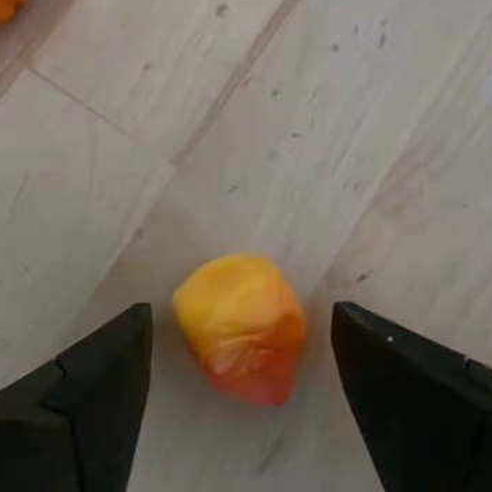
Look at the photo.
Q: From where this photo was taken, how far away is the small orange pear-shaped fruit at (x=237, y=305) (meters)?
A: About 0.093 m.
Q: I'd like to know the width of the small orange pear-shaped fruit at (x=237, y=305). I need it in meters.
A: Around 0.024 m across.
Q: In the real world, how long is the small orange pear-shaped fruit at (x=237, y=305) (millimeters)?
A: It's 36 mm long.
